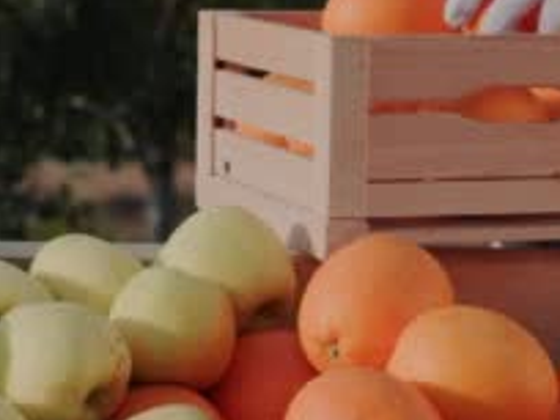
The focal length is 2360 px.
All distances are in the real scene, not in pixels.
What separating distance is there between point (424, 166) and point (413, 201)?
0.13 feet

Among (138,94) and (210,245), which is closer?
(210,245)

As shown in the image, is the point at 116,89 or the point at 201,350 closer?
the point at 201,350

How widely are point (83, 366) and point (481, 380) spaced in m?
0.38

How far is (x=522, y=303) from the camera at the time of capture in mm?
2666

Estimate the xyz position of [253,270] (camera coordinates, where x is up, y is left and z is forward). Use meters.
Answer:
(-0.06, 0.03, 2.50)

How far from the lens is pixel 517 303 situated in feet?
8.74

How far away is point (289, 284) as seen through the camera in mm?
2532

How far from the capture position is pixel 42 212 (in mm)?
6677

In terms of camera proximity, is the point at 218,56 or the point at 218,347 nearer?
the point at 218,347

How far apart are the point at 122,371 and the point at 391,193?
0.41 metres

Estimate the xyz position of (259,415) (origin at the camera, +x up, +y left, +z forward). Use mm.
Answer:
(-208, 21, 2382)

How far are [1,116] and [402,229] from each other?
13.7 feet

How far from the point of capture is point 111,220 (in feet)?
28.9

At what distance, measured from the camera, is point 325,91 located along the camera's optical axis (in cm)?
249

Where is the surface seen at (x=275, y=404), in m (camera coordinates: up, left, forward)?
(-0.20, 0.00, 2.38)

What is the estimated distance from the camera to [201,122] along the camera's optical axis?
9.51 ft

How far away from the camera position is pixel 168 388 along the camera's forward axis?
93.0 inches

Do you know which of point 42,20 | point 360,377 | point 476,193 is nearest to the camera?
point 360,377

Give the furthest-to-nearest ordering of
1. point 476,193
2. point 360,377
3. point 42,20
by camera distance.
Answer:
point 42,20 → point 476,193 → point 360,377

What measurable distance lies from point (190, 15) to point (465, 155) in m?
4.36

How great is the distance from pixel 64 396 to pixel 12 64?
174 inches

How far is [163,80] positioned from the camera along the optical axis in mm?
6758
